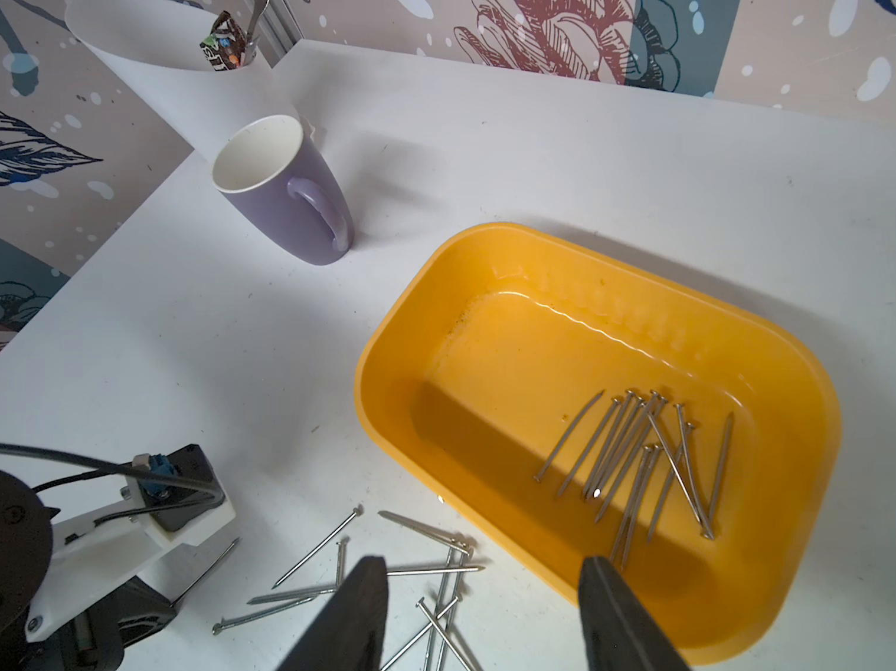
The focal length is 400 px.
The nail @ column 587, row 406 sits 27.1 centimeters from the camera.
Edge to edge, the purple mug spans 7.3 centimeters.
